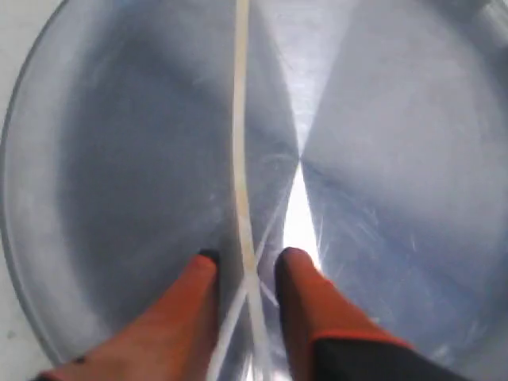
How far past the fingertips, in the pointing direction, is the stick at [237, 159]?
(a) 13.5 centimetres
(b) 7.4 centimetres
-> b
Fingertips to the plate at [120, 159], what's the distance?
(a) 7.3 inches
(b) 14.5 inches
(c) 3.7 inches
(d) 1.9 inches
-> c
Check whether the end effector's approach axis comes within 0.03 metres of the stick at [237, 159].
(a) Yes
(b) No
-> a
